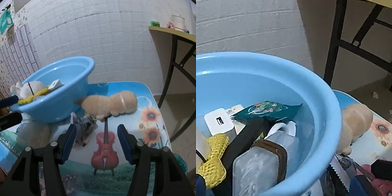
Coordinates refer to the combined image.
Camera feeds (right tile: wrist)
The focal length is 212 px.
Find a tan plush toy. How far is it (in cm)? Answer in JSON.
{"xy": [356, 122], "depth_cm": 26.0}
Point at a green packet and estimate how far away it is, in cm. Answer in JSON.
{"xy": [267, 109], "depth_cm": 25.0}
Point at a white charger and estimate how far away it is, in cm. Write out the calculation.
Location: (219, 122)
Edges: (210, 131), (232, 121)
Apparent span = sqrt((232 - 210)^2 + (131 - 121)^2) = 24 px
True span: about 2.5 cm
Distance = focal length * true span / apparent span = 212 * 2.5 / 24 = 22.1 cm
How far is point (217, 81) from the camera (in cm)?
29.1
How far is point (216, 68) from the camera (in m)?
0.288
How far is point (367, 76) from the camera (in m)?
1.345
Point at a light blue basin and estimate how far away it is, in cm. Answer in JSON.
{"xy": [320, 109], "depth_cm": 20.4}
